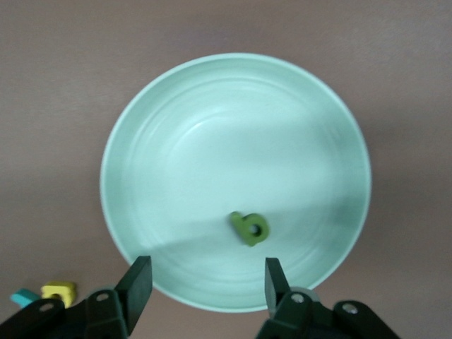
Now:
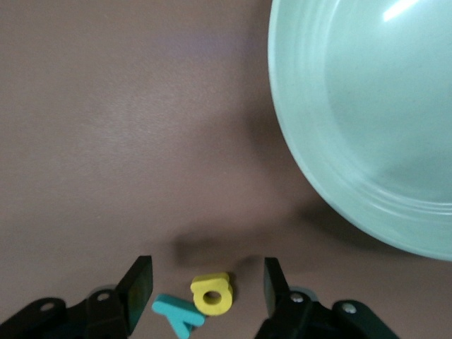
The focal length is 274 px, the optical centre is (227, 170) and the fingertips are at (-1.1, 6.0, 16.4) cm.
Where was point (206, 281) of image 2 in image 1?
[54, 286]
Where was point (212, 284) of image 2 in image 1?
[58, 289]
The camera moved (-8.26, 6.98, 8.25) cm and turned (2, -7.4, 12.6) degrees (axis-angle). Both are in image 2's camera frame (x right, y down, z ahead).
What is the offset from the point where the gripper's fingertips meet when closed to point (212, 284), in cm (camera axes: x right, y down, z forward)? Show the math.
Match in image 1: (58, 289)
Lens distortion: small
With the camera's turn undone = (58, 289) rotated by (-2, 7.4, -12.6) degrees = (130, 322)
Disparity in x = 130 − 212 = -82 px
Pixels from centre = 130 − 227 = -97 px
Depth = (focal length × move right − pixels from centre × move ahead) / disparity = (274 × (-8.26) − (-97) × 8.25) / (-82) = (-2263.24 − (-800.25)) / (-82) = -1462.99 / (-82) = 17.8 cm
Right of the camera = (x − centre x) × depth / focal length = (212 − 227) × 17.8 / 274 = -1.0 cm
Down from the camera = (y − centre y) × depth / focal length = (284 − 170) × 17.8 / 274 = 7.4 cm
From the fingertips = (right, down, depth) − fingertips = (-1.0, 7.4, 17.8) − (-1.1, 6.0, 16.4) = (0.1, 1.4, 1.4) cm
If I closed now, would that point be between the fingertips? maybe
